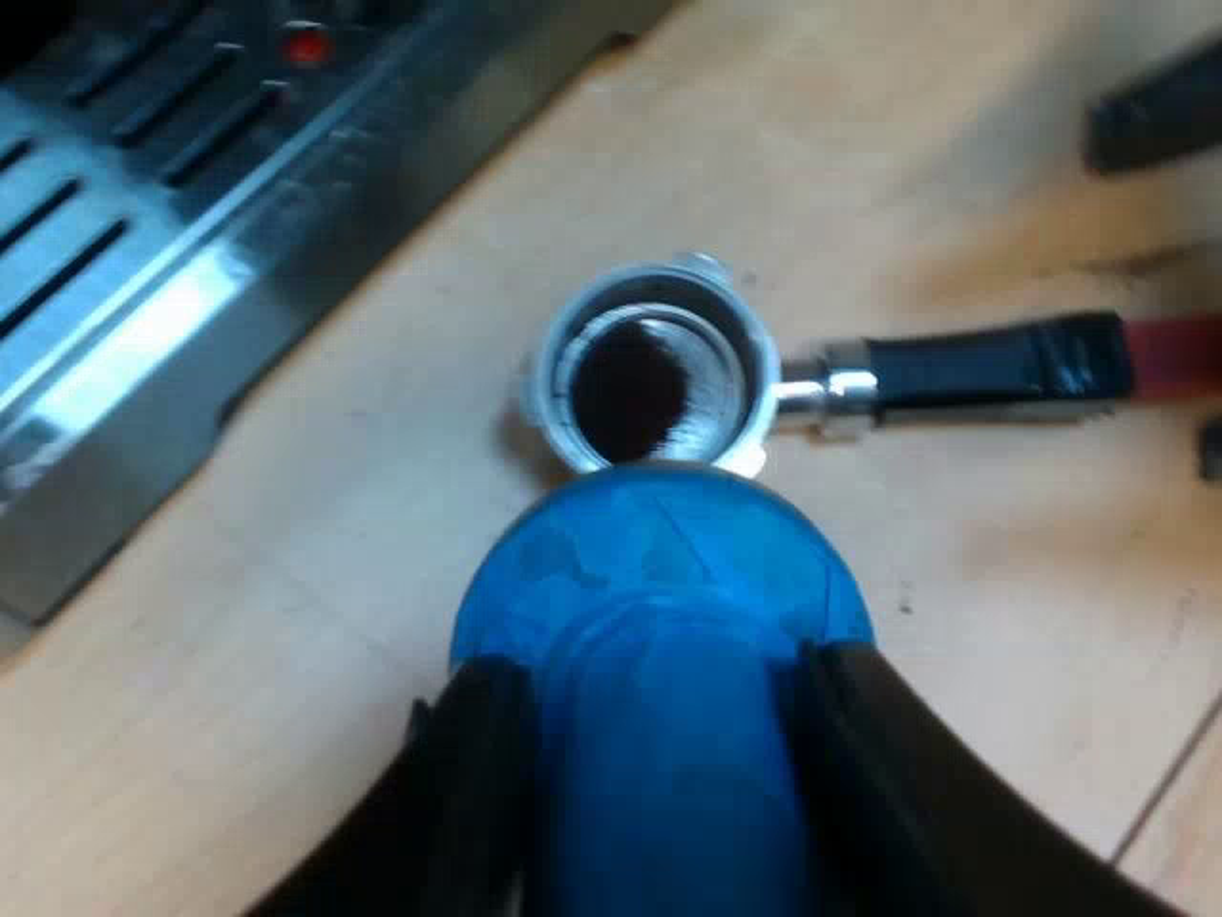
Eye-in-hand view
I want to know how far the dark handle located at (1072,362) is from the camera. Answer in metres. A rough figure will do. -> 0.31 m
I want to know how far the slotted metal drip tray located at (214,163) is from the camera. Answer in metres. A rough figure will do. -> 0.27 m
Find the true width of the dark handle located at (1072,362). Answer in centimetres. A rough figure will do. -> 2 cm
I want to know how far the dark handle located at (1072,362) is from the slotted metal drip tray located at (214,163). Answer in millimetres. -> 223 mm
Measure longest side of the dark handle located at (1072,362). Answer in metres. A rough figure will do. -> 0.07 m
